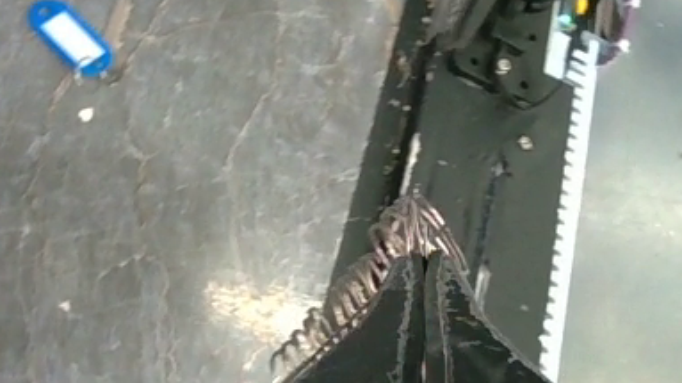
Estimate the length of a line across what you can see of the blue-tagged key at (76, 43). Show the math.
True size ≈ 5.1 cm
Edges: (35, 1), (104, 71)
Size in the image = √((104 − 35)² + (71 − 1)²) = 98 px
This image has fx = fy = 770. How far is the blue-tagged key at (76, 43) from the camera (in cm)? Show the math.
Distance from the camera = focal length × true size ÷ size in the image = 770 × 5.1 ÷ 98 = 40.1 cm
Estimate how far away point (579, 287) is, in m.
0.51
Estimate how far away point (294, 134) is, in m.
0.45
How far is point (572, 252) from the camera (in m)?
0.51
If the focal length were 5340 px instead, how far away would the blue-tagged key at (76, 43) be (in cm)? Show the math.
Distance from the camera = focal length × true size ÷ size in the image = 5340 × 5.1 ÷ 98 = 277.9 cm
